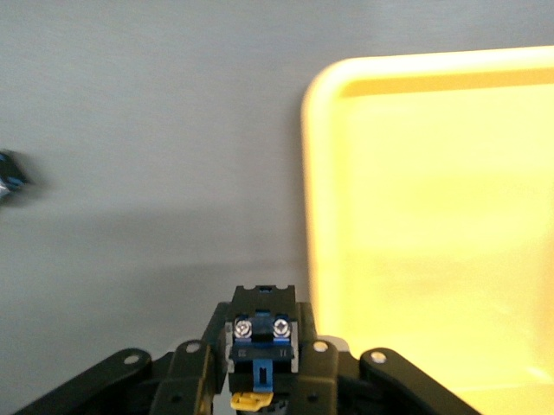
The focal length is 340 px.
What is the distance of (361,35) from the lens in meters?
0.254

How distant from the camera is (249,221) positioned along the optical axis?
0.289m

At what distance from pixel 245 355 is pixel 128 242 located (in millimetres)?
213

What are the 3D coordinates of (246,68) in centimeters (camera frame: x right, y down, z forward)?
(-2.6, -10.9, 25.9)

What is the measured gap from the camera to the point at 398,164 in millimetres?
276

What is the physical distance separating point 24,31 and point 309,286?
303 mm

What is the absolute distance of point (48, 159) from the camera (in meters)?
0.273

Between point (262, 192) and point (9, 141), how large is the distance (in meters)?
0.210

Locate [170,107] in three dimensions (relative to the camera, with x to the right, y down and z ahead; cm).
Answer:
(-8.6, -8.0, 26.5)

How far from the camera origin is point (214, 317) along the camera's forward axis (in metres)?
0.145

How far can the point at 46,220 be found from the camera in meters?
0.285

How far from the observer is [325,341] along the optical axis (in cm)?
12.2

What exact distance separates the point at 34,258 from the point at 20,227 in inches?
1.17

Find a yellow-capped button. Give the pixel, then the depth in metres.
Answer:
(260,346), 0.118 metres

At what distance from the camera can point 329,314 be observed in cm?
28.3

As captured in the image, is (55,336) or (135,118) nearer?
(135,118)

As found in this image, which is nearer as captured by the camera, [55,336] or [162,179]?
[162,179]

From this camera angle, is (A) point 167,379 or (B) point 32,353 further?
(B) point 32,353
